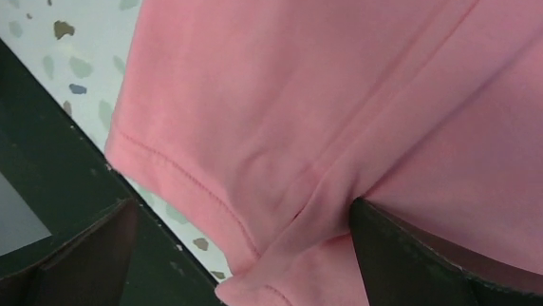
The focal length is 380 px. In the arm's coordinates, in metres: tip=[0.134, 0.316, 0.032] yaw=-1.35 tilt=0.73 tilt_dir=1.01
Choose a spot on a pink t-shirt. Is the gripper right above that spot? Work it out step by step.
Pink t-shirt: pixel (313, 70)
Where the gripper would land: (266, 191)
Offset right in the image ≈ 0.017 m
Offset up in the image ≈ 0.054 m
Image right, in the arm's axes = (cos(yaw), sin(yaw)) = (cos(-1.35), sin(-1.35)) = (0.219, -0.976)
Image up, in the arm's axes = (-sin(yaw), cos(yaw)) = (0.976, 0.219)
Move = offset right × image right + offset up × image up = 0.017 × (0.219, -0.976) + 0.054 × (0.976, 0.219) = (0.056, -0.005) m
New position = tip + move = (0.134, 0.316) + (0.056, -0.005) = (0.190, 0.311) m
Distance to move = √(0.056² + (-0.005)²) = 0.056 m
Lined up (within 0.02 m)? 0.056 ≥ 0.02, so no
